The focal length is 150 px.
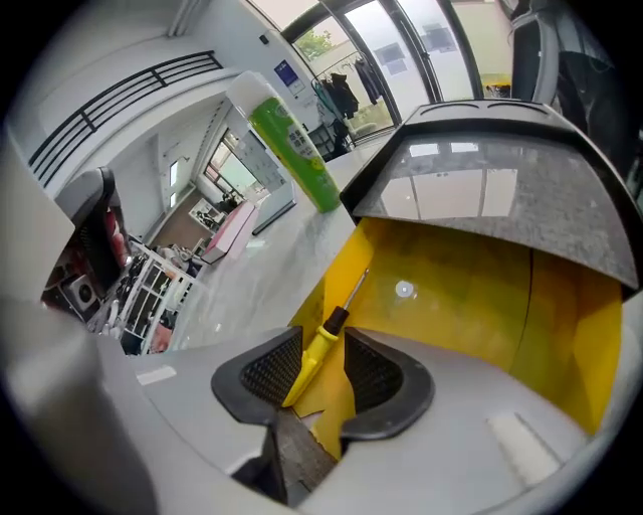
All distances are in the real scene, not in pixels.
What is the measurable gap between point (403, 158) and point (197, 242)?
6.297 meters

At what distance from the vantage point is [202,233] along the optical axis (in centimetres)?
464.2

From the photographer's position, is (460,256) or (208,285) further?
(208,285)

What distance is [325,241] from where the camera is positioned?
0.217m

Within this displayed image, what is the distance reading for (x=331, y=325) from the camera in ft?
0.352

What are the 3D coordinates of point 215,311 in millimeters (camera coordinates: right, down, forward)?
(-248, 130, 292)

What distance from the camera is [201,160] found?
381.3 cm

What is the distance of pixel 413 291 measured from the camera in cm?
10.7

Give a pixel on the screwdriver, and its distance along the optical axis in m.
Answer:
(337, 319), 0.113 m

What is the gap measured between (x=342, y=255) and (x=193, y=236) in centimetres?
627.1

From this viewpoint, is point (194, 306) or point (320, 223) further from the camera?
point (194, 306)

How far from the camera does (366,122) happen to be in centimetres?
231.8

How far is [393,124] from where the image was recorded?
6.972ft

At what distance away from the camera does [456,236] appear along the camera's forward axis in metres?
0.105

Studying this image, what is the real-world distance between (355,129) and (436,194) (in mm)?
3528

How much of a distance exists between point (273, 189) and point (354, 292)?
4.252 m

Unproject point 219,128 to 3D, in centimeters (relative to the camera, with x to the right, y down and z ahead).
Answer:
(-278.3, -336.2, 286.0)

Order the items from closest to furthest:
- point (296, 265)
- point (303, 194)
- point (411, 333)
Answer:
point (411, 333) → point (296, 265) → point (303, 194)
